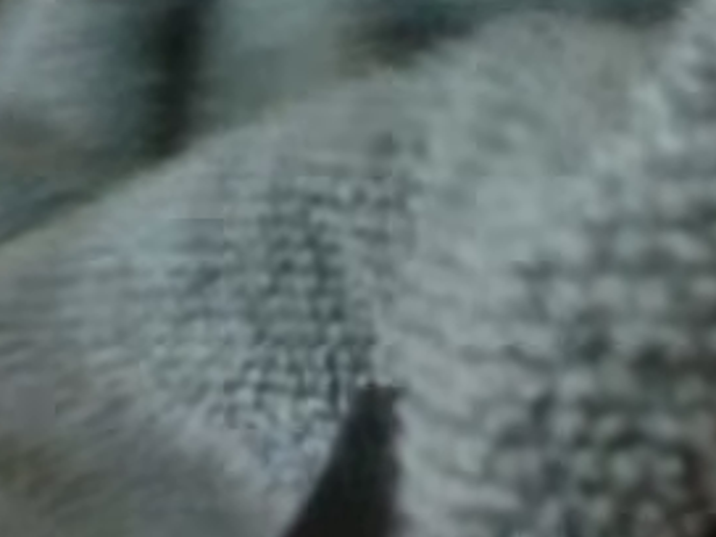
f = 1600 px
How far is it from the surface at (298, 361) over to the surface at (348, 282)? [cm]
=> Close to 0.8 centimetres.
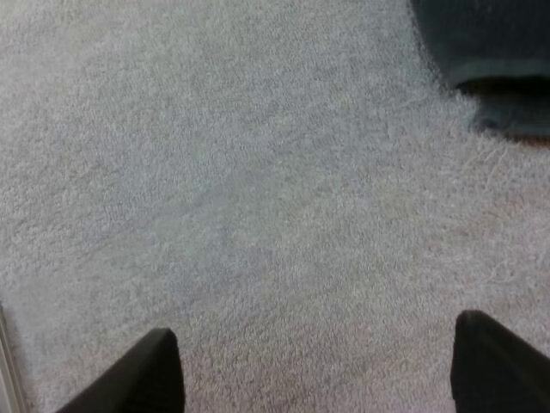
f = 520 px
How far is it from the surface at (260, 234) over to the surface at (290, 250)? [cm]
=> Close to 2.2 centimetres.
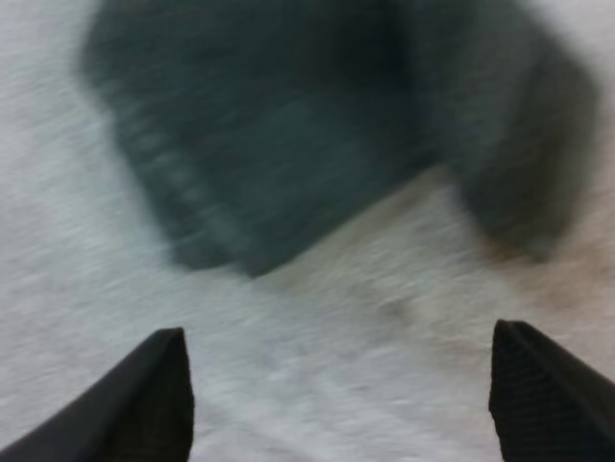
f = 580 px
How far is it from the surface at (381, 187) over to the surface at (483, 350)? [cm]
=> Close to 8.1 centimetres.
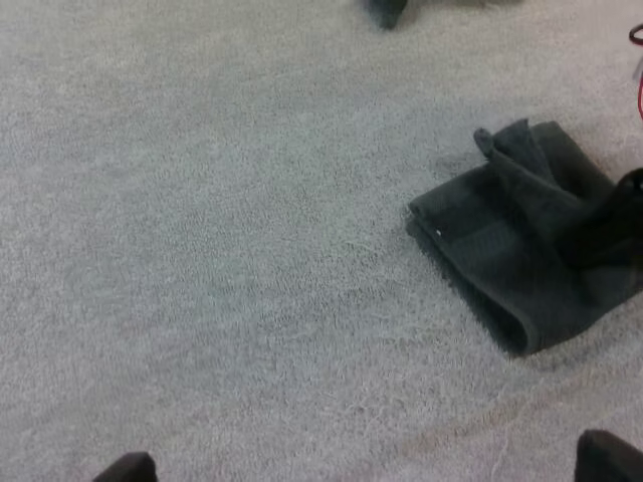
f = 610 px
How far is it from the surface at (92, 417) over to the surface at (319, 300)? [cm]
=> Close to 15.1 centimetres.
